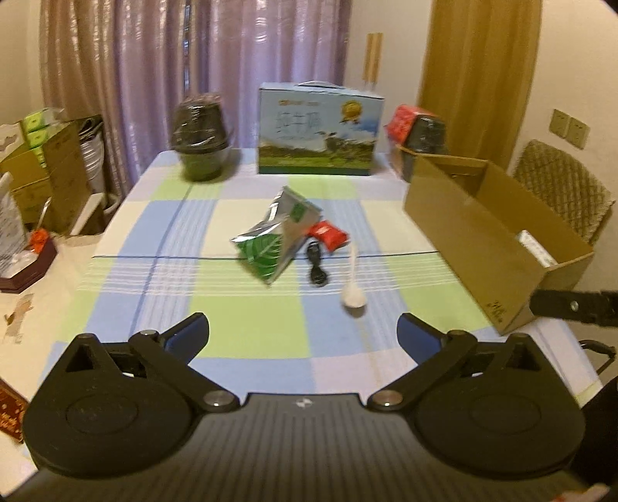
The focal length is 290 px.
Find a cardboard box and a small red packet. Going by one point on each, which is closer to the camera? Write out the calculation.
Cardboard box: pixel (466, 204), depth: about 38.8 cm
Small red packet: pixel (333, 238), depth: about 45.7 cm
Comparison: 38.8 < 45.7
Answer: cardboard box
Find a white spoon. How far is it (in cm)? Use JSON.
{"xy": [352, 297], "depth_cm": 37.9}
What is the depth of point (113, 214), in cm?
138.9
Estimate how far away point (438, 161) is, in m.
0.512
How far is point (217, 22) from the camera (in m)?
1.074
